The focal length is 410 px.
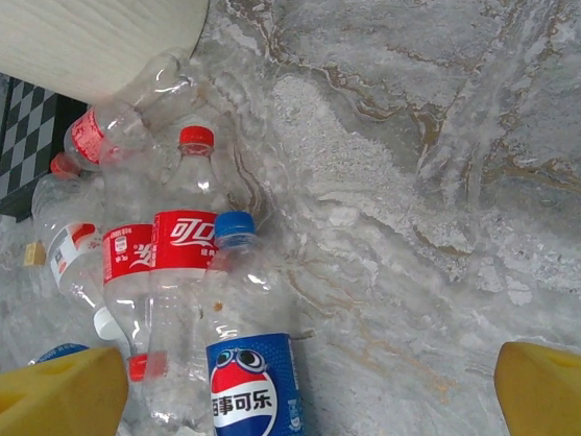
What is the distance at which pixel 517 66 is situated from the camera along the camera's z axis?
24.4cm

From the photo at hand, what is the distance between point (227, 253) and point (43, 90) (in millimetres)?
476

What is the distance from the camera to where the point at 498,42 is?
10.04 inches

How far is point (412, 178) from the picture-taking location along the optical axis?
10.68 inches

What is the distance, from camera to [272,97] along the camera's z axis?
0.369 m

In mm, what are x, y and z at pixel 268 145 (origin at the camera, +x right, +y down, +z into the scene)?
(-19, -64, 359)

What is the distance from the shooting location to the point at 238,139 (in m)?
0.384

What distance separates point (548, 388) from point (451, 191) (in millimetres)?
195

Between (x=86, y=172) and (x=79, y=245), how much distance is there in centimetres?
14.4

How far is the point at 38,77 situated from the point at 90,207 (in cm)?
14.5

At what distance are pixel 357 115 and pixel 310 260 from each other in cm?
11.6

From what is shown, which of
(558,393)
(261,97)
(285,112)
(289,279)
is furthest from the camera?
(261,97)

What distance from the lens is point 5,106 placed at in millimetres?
682

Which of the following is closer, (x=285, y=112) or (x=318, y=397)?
(x=318, y=397)

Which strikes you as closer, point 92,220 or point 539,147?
point 539,147

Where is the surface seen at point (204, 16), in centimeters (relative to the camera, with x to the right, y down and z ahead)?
(-9.7, -22.8, 45.9)

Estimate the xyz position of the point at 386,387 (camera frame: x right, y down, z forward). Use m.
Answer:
(0.060, 0.106, 0.253)

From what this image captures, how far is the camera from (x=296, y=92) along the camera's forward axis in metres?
0.352

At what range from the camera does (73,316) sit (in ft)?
1.614

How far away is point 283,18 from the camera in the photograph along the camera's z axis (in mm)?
383

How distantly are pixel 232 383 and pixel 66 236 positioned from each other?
269 mm

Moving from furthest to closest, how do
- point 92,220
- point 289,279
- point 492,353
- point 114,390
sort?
1. point 92,220
2. point 289,279
3. point 492,353
4. point 114,390

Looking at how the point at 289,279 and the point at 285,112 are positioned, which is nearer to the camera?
the point at 289,279
